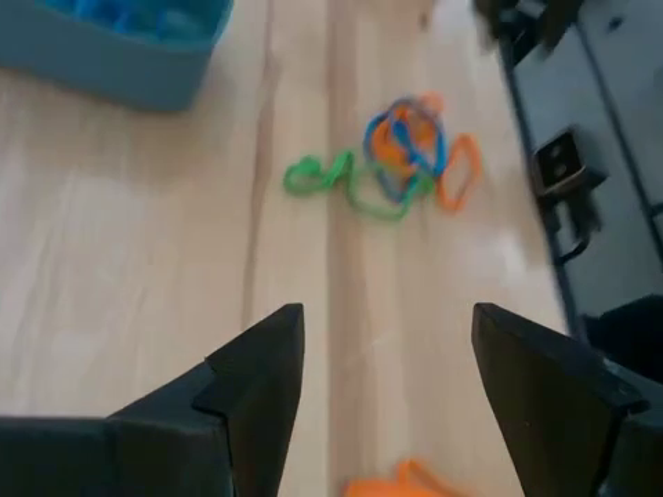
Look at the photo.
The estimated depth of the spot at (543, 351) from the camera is 7.7 cm.
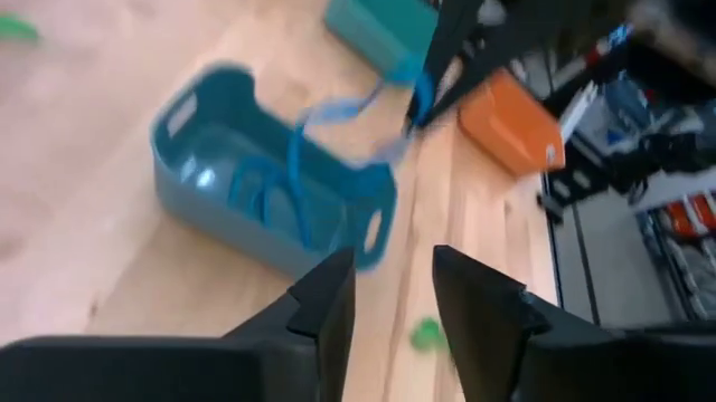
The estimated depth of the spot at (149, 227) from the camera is 22.4 cm.
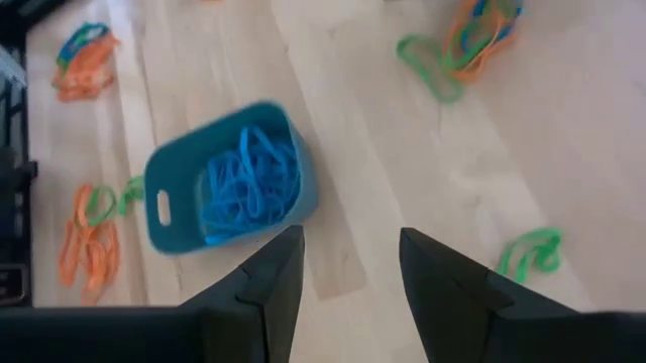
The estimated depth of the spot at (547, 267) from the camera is 22.8 cm.
